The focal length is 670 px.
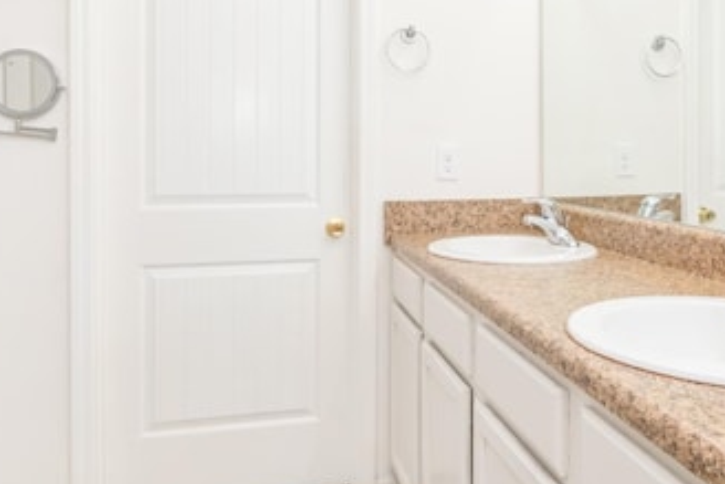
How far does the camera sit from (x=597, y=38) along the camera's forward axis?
189 cm

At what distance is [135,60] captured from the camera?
2.08 metres

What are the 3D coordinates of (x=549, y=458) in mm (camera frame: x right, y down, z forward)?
(285, 323, 1034)

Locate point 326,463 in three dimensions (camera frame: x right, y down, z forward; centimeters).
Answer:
(-11, 72, 233)

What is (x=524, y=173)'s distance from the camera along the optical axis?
2251 millimetres

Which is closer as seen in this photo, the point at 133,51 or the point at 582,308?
the point at 582,308

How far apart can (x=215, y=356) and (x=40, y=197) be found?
2.31ft

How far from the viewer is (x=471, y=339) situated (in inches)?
55.0

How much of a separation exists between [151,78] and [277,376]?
1.02m

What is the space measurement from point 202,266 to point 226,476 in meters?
0.67

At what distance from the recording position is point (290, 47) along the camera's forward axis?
7.06ft

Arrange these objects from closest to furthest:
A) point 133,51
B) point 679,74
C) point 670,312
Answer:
point 670,312, point 679,74, point 133,51

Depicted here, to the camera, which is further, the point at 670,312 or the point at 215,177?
the point at 215,177

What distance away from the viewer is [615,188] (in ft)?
6.10

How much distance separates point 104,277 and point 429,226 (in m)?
1.01

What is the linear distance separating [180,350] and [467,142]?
113cm

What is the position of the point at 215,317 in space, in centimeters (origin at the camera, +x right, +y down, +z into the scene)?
(-46, 23, 222)

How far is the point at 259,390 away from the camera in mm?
2271

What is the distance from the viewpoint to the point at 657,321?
45.4 inches

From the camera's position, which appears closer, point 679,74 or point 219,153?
point 679,74

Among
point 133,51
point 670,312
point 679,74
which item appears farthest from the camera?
point 133,51

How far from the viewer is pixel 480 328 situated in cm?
135

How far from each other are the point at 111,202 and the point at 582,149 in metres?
1.45
